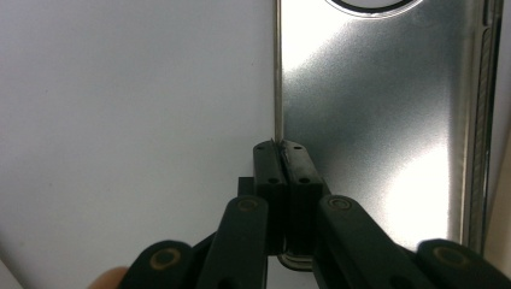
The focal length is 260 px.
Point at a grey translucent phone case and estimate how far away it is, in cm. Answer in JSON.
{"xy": [386, 69], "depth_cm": 10.7}
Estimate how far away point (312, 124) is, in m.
0.111
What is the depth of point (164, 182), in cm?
11.9
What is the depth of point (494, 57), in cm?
10.2
